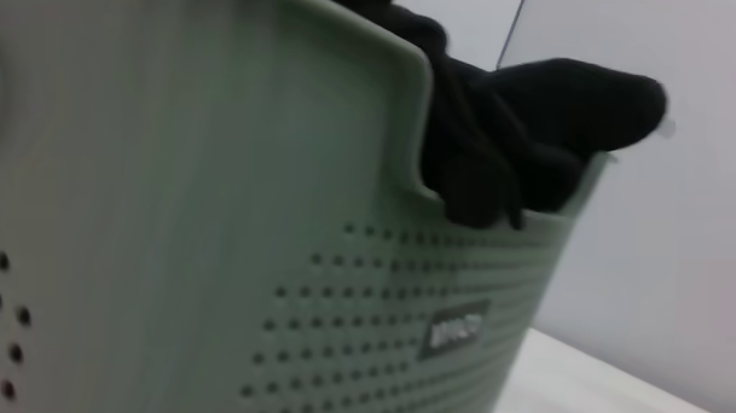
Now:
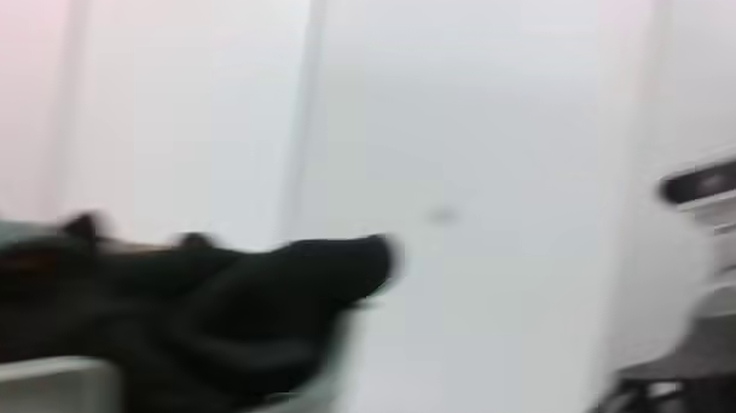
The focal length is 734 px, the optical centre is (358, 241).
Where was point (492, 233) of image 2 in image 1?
[684, 162]
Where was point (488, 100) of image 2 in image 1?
[726, 15]
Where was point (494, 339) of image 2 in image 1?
[651, 274]
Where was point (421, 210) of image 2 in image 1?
hidden
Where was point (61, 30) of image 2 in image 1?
out of view
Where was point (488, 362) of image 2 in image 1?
[636, 296]
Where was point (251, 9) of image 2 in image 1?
out of view
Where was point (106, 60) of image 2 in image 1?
out of view
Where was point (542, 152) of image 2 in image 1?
out of view
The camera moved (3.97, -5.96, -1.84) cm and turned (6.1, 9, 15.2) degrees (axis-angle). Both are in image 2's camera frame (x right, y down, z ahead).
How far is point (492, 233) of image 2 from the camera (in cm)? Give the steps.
Match in image 1: (684, 162)
Lens distortion: small
Corrected for the turn = (684, 162) rotated by (-6.1, -9, -15.2) degrees = (533, 179)
Disparity in y = 179 - 233 = -54 px
Pixels from centre = 179 - 241 = -62 px
Depth = (focal length · move down - pixels from centre · move ahead) / disparity = (734 · (-5.96) - (-62) · (-1.84)) / (-54) = (-4374.64 - 114.08) / (-54) = -4488.72 / (-54) = 83.1 cm
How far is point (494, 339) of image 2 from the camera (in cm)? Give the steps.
Match in image 1: (651, 274)
Lens distortion: small
Corrected for the turn = (651, 274) rotated by (-6.1, -9, -15.2) degrees = (535, 288)
Disparity in y = 288 - 339 = -51 px
Pixels from centre = 288 - 241 = 47 px
Depth = (focal length · move down - pixels from centre · move ahead) / disparity = (734 · (-5.96) - 47 · (-1.84)) / (-51) = (-4374.64 - (-86.48)) / (-51) = -4288.16 / (-51) = 84.1 cm
